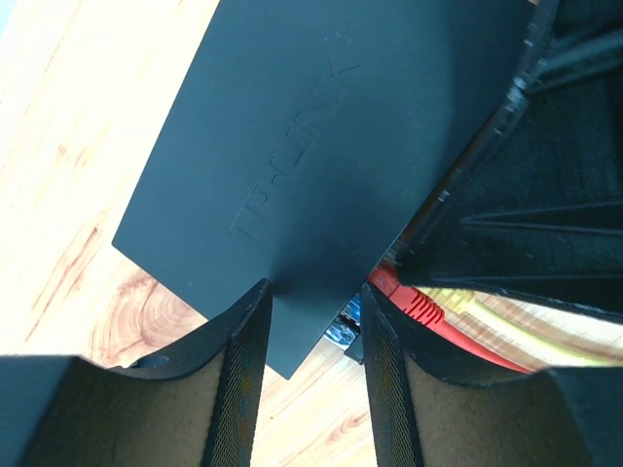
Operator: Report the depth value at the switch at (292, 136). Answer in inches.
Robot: Around 5.3 inches
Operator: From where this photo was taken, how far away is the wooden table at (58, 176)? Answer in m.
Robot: Around 0.199 metres
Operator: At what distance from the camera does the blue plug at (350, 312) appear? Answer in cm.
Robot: Around 15.5 centimetres
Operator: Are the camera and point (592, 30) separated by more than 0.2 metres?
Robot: No
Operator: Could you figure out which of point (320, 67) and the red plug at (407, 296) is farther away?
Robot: The red plug at (407, 296)
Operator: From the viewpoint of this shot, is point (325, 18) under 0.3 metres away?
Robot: Yes
